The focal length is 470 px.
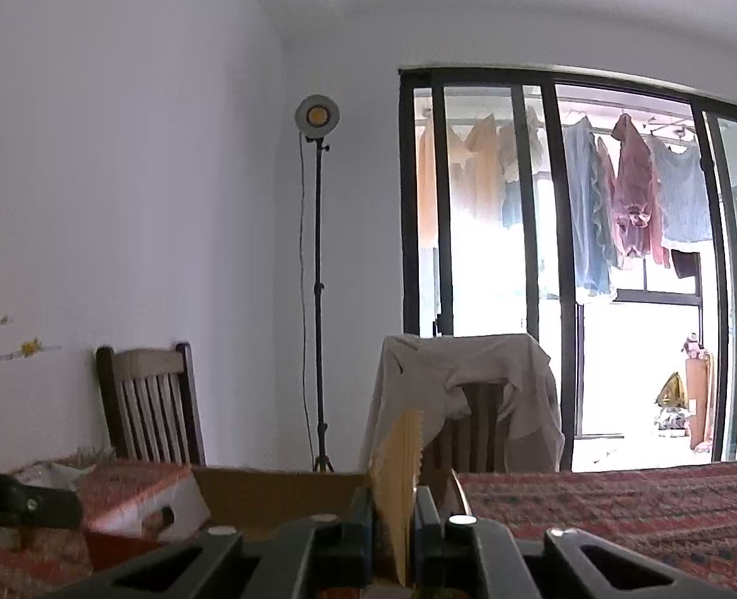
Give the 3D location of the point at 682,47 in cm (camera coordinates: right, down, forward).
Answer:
(168.5, -153.1, 191.4)

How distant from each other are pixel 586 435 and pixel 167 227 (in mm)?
3320

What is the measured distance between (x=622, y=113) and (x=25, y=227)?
10.525 feet

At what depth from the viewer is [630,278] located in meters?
3.417

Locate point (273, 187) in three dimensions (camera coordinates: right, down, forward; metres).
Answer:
(-0.449, -0.545, 2.174)

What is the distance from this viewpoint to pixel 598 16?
6.573ft

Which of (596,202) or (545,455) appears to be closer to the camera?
(545,455)

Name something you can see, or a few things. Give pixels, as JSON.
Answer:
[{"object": "thin tan packet", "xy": [399, 487]}]

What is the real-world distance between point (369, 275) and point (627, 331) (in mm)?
2439

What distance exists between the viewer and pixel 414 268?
84.03 inches

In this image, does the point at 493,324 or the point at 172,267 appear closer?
the point at 172,267

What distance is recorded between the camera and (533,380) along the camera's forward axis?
117.9 centimetres

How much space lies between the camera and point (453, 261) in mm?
2169

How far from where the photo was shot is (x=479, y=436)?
4.016 feet

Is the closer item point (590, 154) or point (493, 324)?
point (493, 324)

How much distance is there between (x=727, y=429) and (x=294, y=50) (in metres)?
3.031

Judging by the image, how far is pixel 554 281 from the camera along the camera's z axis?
210.4 centimetres

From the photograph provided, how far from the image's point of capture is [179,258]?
1.374 m
